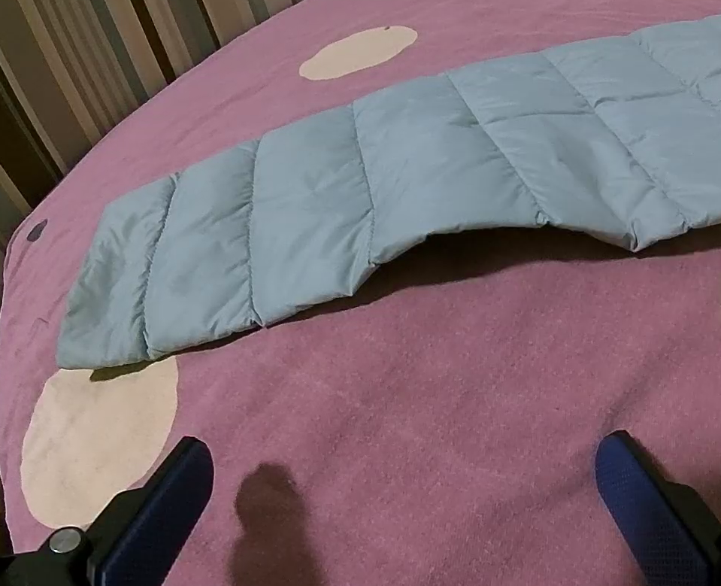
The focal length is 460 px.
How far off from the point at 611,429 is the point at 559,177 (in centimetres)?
8.5

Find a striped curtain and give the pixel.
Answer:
[30,53]

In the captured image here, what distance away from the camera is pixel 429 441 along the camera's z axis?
11.3 cm

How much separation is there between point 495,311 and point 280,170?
128mm

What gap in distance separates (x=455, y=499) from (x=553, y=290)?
0.220 ft

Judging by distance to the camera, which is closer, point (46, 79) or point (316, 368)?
point (316, 368)

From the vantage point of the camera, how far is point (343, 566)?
0.099 metres

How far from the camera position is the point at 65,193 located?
1.486ft

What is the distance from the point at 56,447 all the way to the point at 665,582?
8.71 inches

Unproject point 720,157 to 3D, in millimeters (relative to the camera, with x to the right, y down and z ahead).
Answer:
(127, -51, 123)

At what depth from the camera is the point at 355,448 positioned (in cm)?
11.9

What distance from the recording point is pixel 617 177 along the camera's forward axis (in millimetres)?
138

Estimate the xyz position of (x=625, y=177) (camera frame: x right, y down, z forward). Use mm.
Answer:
(91, -41, 137)

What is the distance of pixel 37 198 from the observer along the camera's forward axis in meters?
0.537

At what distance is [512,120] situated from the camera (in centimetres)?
17.1

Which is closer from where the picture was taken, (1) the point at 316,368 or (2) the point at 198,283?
(1) the point at 316,368

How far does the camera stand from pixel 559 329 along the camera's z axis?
120 millimetres

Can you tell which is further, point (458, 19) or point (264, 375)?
point (458, 19)
